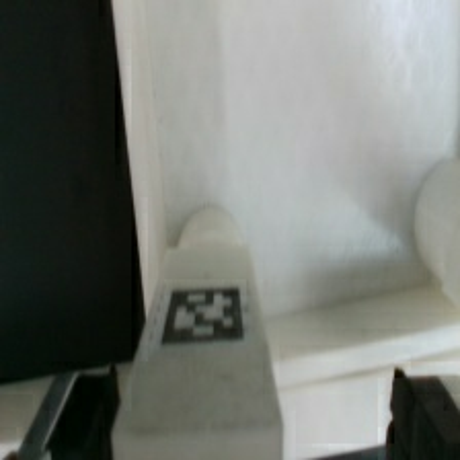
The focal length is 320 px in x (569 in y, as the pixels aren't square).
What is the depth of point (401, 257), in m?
0.160
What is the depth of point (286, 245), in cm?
15.6
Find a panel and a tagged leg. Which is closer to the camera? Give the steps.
Panel: at (309, 185), depth ~ 15.3 cm
Tagged leg: at (206, 329), depth ~ 8.4 cm
Compare the depths: 8.4 < 15.3
Closer to the camera: tagged leg
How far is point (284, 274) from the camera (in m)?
0.158
